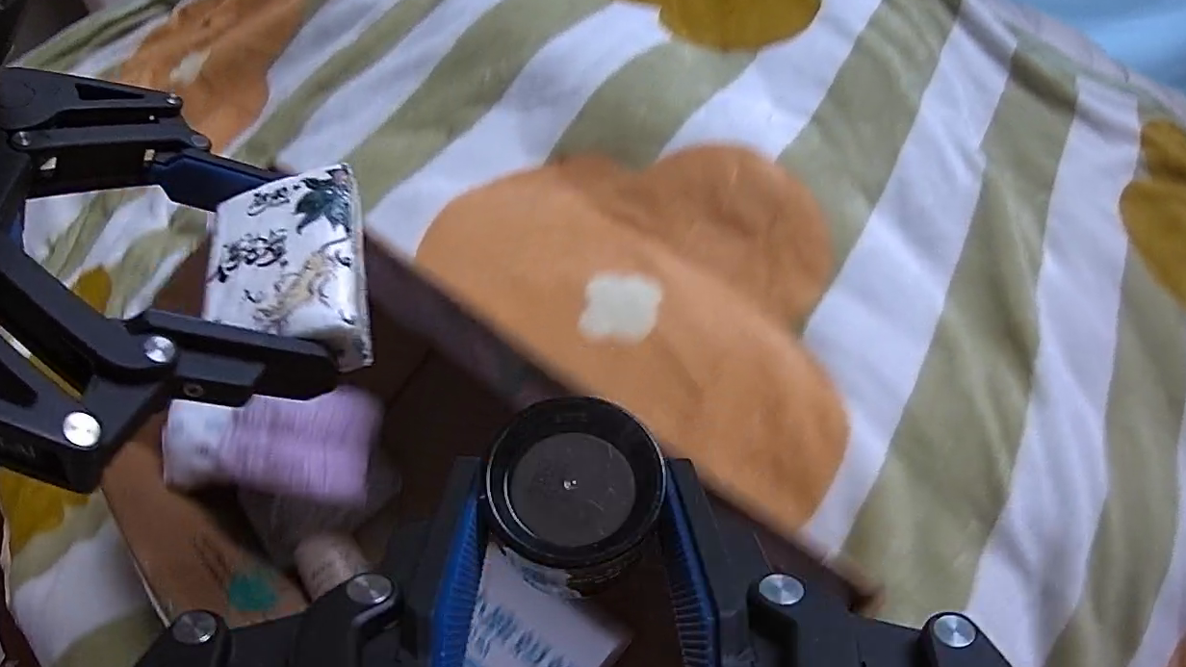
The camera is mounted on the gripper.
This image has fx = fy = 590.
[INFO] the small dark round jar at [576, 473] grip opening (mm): 35
